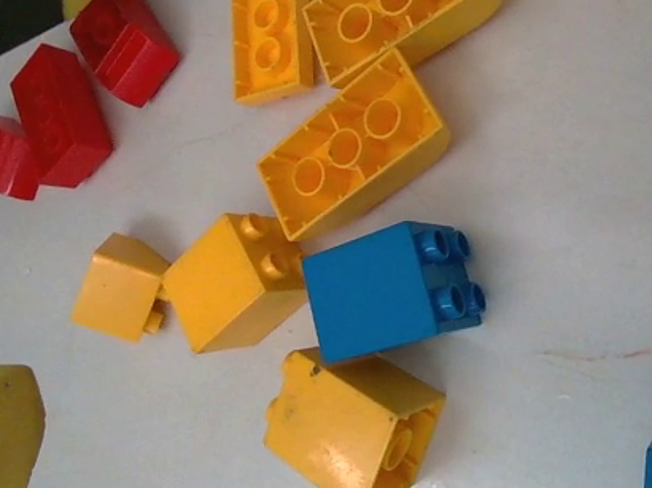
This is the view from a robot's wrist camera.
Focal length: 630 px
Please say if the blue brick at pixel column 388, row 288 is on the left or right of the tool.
right

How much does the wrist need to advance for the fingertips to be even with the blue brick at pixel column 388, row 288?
about 7.1 cm

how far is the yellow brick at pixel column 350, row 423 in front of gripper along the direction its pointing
about 5.5 cm

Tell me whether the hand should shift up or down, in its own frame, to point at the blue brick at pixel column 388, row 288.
down

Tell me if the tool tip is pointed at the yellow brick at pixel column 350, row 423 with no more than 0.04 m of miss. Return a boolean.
false

